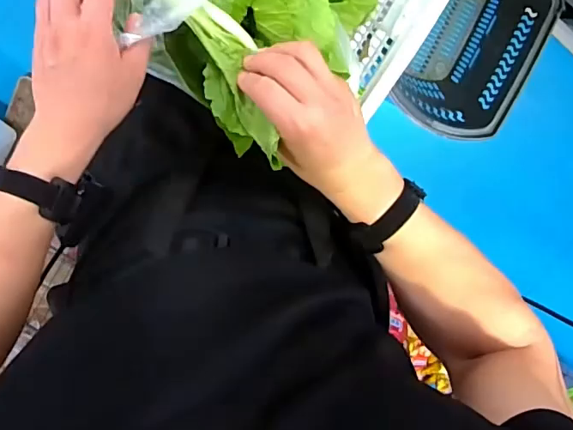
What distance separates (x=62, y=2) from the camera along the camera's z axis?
384mm

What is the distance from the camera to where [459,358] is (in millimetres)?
475

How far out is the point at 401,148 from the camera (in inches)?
48.12

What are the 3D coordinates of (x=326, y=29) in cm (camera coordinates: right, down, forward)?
(4.4, -18.0, 50.1)

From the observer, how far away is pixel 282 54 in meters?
0.426

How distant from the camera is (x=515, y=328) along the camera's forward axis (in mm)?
443

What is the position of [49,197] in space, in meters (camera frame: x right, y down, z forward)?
(-0.192, -0.010, 0.399)

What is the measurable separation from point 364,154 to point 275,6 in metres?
0.160

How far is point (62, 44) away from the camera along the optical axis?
1.262 feet

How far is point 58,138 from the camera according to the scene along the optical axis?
15.54 inches

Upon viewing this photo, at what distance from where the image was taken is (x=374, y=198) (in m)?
0.476

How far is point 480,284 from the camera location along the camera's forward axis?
1.497 ft

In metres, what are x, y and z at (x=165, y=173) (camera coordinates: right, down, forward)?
(-0.133, -0.045, 0.568)
